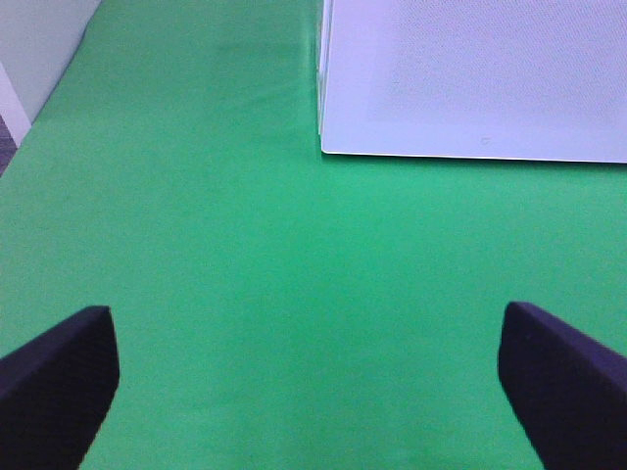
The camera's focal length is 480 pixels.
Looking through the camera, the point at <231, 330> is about 396 mm away.
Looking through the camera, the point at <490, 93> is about 462 mm away.
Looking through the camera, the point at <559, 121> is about 485 mm away.
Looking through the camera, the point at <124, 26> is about 690 mm away.
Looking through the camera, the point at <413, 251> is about 452 mm away.
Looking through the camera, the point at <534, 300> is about 422 mm away.
